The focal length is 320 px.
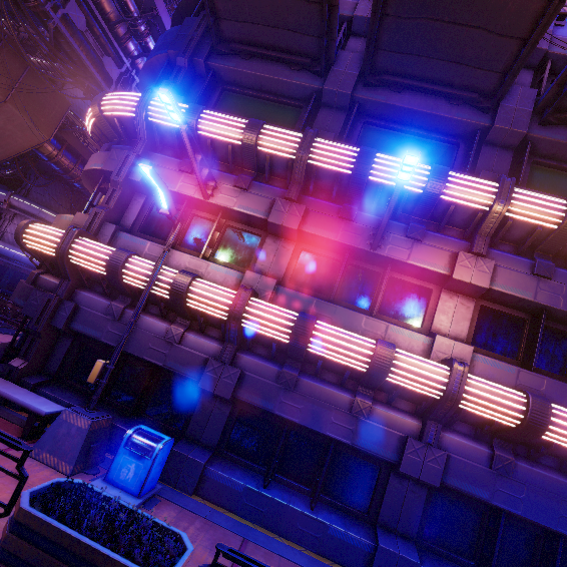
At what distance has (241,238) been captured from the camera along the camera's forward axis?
977 cm

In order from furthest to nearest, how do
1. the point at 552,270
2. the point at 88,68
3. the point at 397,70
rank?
1. the point at 88,68
2. the point at 397,70
3. the point at 552,270

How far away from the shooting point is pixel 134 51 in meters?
19.7

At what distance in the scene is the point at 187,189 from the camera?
960 cm

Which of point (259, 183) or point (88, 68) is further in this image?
point (88, 68)

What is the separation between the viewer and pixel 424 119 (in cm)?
976

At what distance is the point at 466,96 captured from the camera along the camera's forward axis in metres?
9.27

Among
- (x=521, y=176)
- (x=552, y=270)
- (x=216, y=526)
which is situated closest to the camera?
(x=216, y=526)

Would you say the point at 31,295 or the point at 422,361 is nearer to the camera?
the point at 422,361

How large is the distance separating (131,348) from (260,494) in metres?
4.83

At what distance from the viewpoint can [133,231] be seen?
9992 millimetres

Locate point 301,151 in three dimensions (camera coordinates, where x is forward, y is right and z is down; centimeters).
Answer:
(859, 46, -347)

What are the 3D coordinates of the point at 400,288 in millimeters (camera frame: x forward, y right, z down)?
(8879, 3240, 138)

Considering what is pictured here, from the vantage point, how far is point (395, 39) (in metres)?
8.91

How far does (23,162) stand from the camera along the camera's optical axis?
2942cm

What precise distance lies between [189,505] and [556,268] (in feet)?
33.5

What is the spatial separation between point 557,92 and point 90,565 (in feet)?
44.1

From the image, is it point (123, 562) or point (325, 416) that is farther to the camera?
point (325, 416)

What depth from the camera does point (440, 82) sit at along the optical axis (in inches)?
370

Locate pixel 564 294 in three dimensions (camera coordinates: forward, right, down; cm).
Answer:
(773, 682, 27)

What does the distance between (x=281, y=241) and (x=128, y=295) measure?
448 cm

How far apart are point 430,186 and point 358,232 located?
2.03 metres

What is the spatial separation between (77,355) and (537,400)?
11394mm
